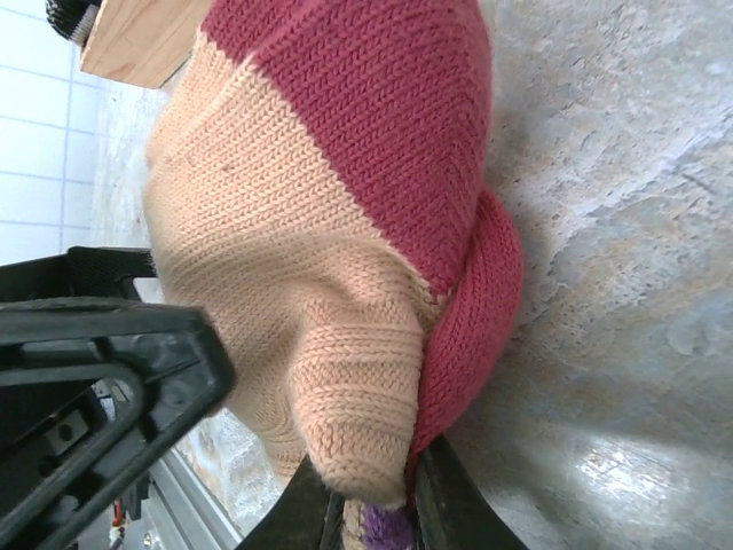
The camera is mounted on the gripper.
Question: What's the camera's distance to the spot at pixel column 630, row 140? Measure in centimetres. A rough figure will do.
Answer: 8 cm

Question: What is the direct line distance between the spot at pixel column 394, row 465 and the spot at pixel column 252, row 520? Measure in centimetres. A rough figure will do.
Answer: 16 cm

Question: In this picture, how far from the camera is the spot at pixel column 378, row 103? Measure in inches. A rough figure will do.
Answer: 3 in

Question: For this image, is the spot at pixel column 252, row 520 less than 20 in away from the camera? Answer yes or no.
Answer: yes

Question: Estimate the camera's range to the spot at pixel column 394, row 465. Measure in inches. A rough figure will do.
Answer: 3 in

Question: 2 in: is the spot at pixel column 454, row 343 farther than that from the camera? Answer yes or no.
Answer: yes

